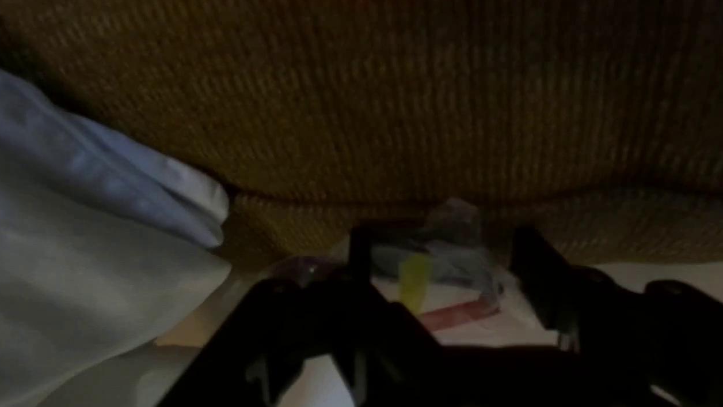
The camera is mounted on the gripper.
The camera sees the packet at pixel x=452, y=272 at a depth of seventeen centimetres.
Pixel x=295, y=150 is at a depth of fourteen centimetres.
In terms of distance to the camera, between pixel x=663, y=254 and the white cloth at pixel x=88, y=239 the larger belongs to pixel x=663, y=254.
